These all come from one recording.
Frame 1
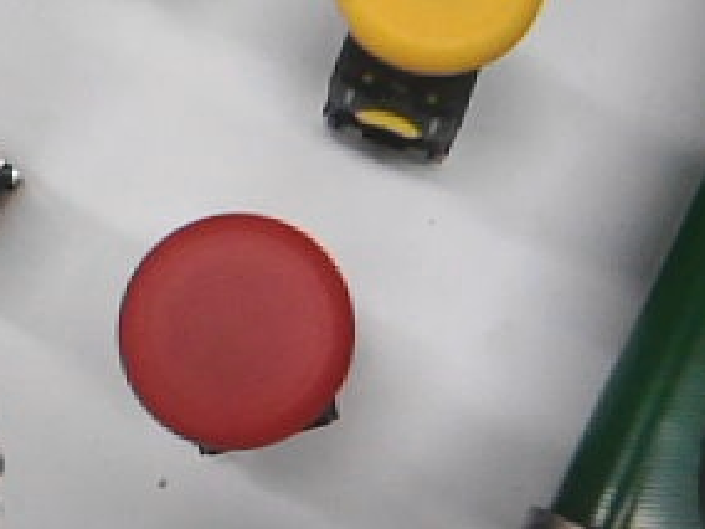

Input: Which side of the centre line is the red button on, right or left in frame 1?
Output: Left
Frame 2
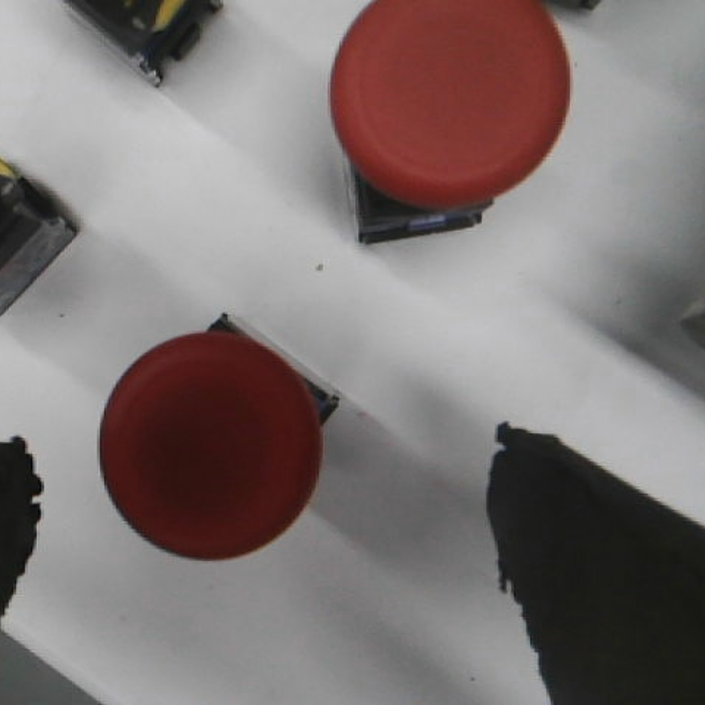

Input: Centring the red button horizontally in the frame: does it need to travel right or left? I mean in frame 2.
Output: Right
